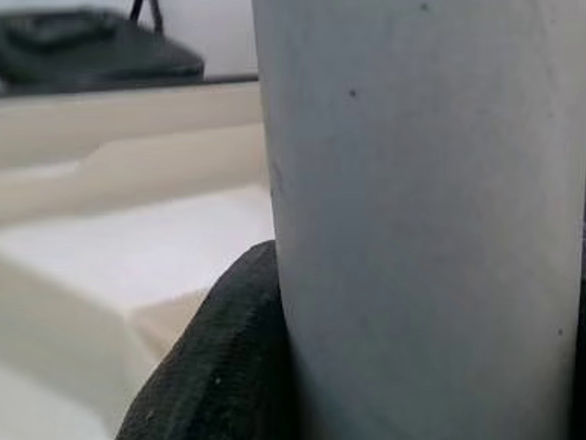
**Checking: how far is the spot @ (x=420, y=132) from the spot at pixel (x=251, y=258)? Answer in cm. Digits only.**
3.6

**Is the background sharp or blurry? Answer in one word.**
Blurry

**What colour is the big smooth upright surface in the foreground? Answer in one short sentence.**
It is grey with a few small dark specks.

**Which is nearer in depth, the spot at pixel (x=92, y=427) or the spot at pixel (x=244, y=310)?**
spot at pixel (x=244, y=310)

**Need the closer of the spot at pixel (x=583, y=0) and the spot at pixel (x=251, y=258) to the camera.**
spot at pixel (x=583, y=0)

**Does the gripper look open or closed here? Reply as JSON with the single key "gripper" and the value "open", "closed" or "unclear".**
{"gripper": "unclear"}

